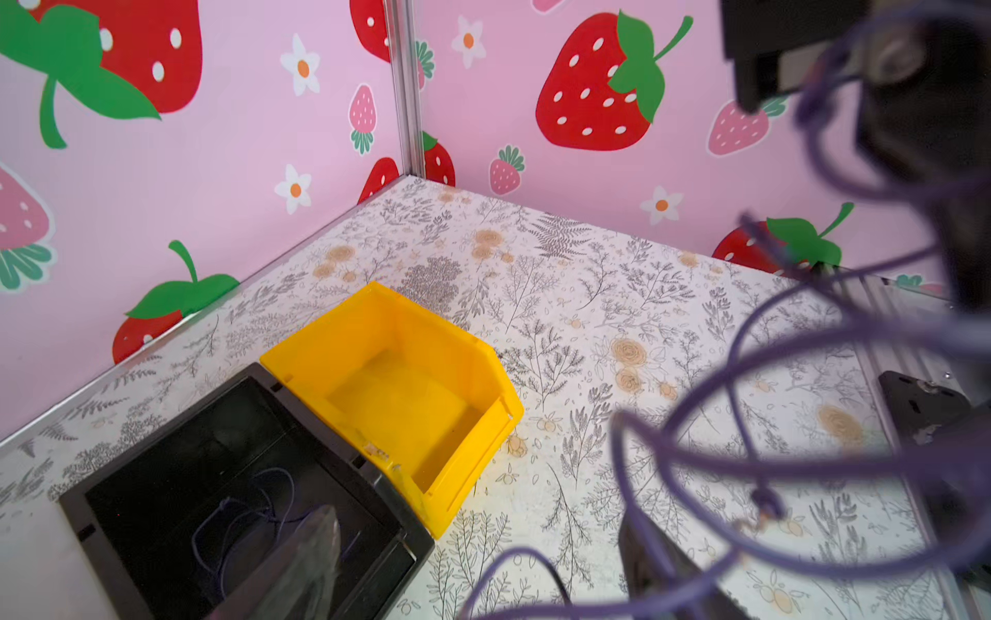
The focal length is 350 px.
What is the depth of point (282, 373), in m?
0.265
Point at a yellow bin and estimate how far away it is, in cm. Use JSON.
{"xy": [429, 343], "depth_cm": 31.9}
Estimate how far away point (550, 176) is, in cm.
60.6
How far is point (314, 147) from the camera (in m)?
0.507
